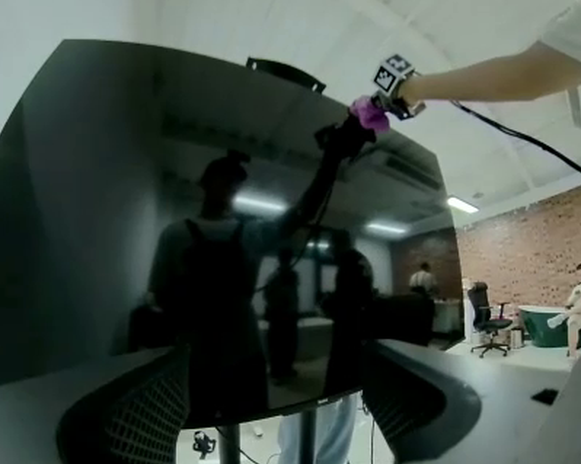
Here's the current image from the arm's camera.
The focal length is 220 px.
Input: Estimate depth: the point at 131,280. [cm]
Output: Roughly 24.1 cm.
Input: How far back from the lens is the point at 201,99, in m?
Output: I'd say 0.367 m.
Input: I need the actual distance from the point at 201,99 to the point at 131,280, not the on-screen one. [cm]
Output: 34.2 cm or so.
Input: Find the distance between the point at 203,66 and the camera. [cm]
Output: Roughly 38.7 cm.
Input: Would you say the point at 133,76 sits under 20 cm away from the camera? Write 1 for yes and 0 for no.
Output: 0
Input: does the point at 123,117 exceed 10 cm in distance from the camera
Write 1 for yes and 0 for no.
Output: 1
